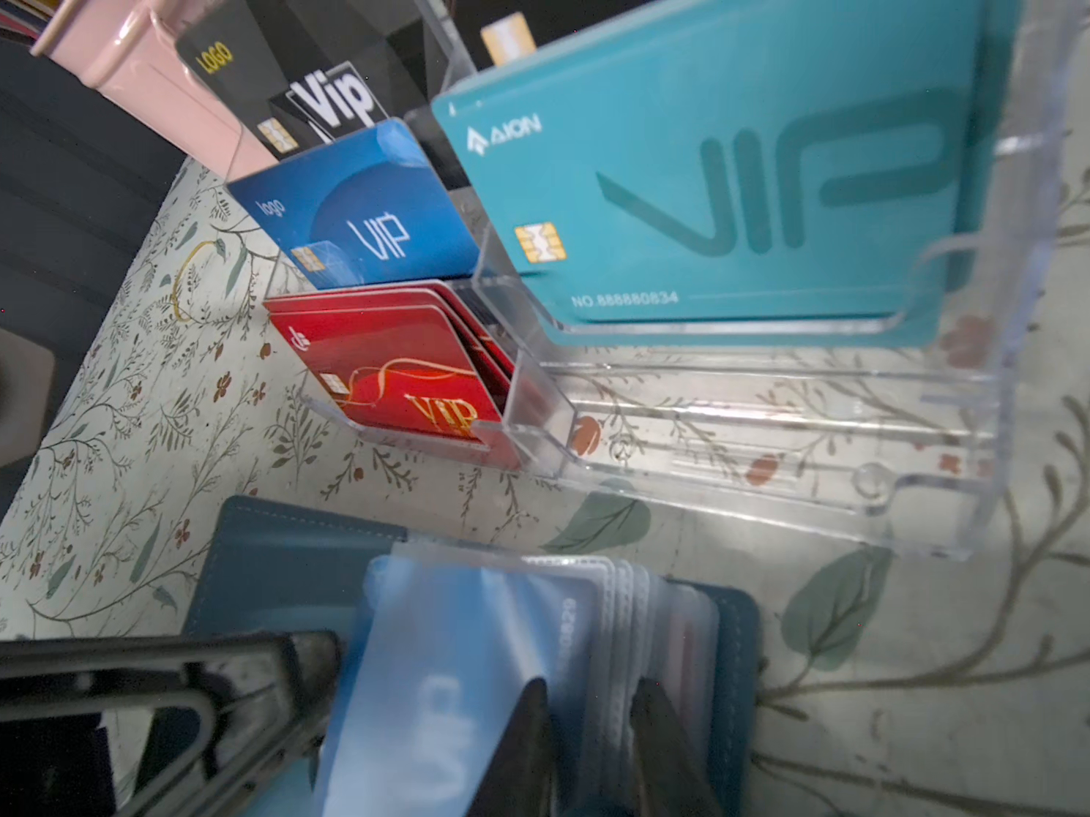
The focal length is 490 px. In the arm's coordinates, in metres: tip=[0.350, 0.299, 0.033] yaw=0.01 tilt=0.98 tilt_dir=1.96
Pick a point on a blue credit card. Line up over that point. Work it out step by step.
Blue credit card: pixel (711, 159)
Spot straight below the gripper: (590, 709)
Error right in the image: about 0.041 m
Error up in the image: about 0.078 m
Image right, in the arm's axes = (cos(yaw), sin(yaw)) = (cos(0.01), sin(0.01)) = (1.000, 0.010)
Image up, in the arm's axes = (-sin(yaw), cos(yaw)) = (-0.010, 1.000)
Move = error right * image right + error up * image up = 0.041 * (1.000, 0.010) + 0.078 * (-0.010, 1.000) = (0.040, 0.078) m
Target = tip + move = (0.350, 0.299) + (0.040, 0.078) = (0.390, 0.377) m
Distance to move = sqrt(0.040^2 + 0.078^2) = 0.088 m
Lined up before moving (within 0.02 m)? 0.088 >= 0.02, so no
